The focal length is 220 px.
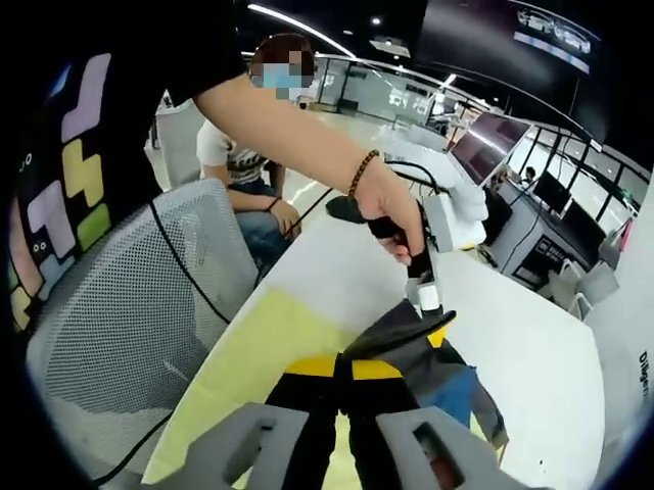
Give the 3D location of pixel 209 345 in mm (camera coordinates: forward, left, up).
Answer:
(244, 182, -126)

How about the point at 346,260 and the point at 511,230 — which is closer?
the point at 346,260

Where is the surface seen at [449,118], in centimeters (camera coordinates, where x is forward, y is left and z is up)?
(325.4, -217.2, 272.8)

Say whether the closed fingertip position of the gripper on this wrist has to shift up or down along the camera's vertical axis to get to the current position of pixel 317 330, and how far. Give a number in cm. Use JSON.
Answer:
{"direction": "down", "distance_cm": 4.0}

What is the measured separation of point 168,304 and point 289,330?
0.509 ft

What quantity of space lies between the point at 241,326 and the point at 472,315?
1.246ft

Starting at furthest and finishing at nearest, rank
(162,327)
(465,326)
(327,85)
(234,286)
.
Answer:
(327,85) → (465,326) → (234,286) → (162,327)

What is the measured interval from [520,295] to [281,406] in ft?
1.99

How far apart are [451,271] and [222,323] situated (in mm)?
430

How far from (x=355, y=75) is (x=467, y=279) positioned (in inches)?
215.53

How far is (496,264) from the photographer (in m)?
1.82

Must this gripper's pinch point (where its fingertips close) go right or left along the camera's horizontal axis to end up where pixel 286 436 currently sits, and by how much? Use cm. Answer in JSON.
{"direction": "left", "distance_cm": 2.7}

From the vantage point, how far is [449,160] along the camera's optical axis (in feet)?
1.90

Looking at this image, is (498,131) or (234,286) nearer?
(234,286)

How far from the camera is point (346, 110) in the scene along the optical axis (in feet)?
14.13

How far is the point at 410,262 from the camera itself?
0.23m

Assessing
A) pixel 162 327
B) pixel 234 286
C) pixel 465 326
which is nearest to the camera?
pixel 162 327

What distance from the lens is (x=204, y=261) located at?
224 millimetres

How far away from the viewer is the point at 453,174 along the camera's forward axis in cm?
48.7

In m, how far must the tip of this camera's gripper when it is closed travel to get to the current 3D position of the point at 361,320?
0.17

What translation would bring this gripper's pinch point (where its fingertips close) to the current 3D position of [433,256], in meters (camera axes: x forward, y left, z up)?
(0.091, -0.090, 0.054)

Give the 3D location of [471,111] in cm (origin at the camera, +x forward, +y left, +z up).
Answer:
(349.3, -307.3, 336.9)

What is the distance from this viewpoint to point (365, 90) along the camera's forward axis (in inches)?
156.94

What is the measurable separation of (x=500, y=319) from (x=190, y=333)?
53.6 cm

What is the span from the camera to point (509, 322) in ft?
1.11

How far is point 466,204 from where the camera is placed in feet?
0.62

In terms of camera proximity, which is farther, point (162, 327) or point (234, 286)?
point (234, 286)
